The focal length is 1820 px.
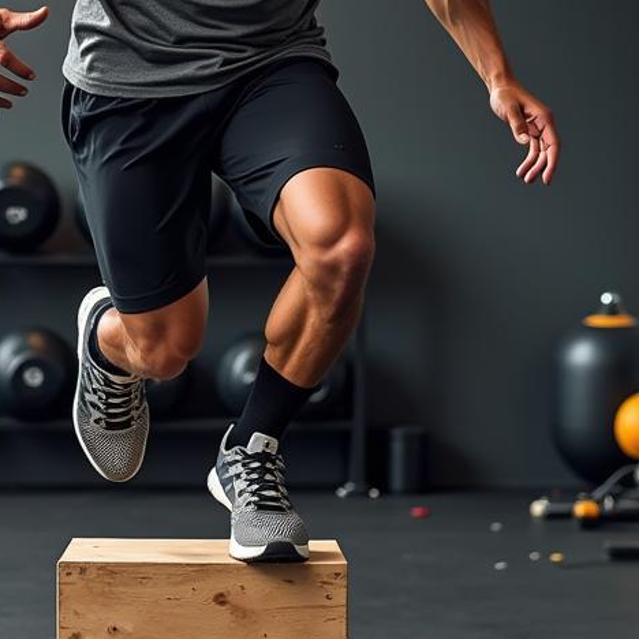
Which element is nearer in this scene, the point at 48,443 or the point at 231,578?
the point at 231,578

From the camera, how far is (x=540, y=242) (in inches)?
257

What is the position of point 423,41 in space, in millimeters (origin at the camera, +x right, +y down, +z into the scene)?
(374, -990, 6468)

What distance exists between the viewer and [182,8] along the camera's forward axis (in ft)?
8.41

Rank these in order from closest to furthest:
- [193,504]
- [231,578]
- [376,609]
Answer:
[231,578], [376,609], [193,504]

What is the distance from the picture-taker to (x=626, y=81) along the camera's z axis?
6.54 meters

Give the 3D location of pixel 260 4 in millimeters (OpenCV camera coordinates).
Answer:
(-84, -447, 2564)

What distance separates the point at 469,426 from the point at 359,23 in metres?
1.48

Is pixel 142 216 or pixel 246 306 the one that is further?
pixel 246 306

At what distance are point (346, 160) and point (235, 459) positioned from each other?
465mm

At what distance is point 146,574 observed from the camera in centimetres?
251

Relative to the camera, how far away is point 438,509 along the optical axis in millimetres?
5876

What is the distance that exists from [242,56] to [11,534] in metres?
2.95

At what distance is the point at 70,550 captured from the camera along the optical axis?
2.61m

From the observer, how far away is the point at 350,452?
6.34 metres

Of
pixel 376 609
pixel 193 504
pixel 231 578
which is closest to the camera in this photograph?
pixel 231 578

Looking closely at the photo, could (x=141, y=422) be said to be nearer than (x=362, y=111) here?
Yes

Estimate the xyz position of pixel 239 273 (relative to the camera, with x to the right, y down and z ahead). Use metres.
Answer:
(-0.28, -0.16, 6.33)

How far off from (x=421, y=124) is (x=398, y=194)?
262mm

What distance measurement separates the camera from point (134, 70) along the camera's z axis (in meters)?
2.57

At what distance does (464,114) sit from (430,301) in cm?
68

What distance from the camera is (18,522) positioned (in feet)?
18.0

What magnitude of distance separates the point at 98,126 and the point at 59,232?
148 inches
